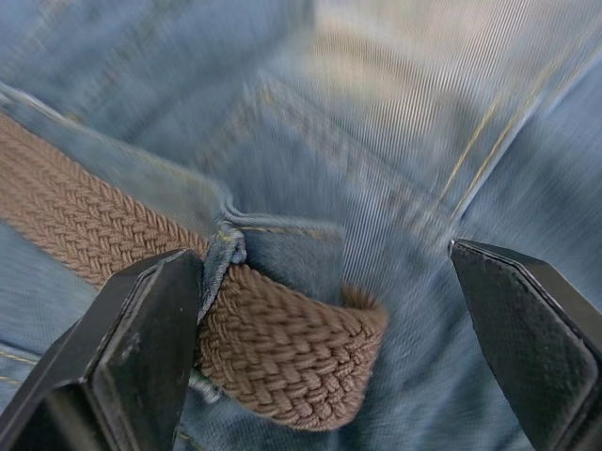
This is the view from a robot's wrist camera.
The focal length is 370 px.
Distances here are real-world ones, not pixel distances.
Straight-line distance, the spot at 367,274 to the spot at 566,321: 6 cm.
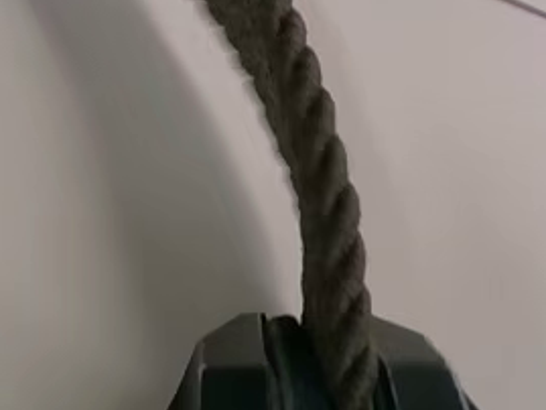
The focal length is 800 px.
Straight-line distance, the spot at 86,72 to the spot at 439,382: 7 cm.
